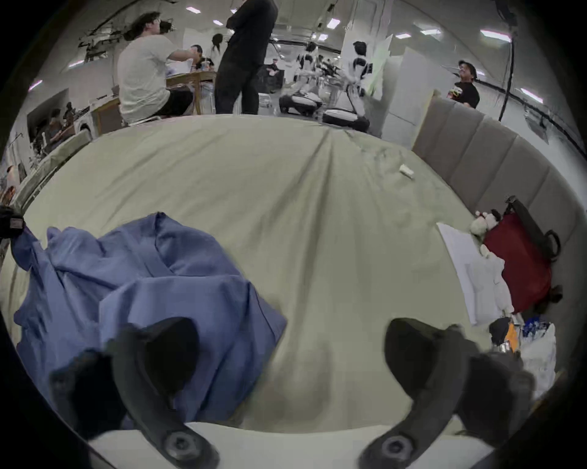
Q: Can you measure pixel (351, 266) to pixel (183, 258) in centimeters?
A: 18.3
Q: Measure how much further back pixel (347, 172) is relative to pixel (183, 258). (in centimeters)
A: 19.3
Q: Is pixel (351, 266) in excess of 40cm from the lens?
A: No
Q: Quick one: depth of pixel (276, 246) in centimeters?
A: 19.4
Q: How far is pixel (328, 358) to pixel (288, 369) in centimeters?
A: 3.6
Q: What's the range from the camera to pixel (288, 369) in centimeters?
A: 11.5
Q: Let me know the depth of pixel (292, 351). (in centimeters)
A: 12.6
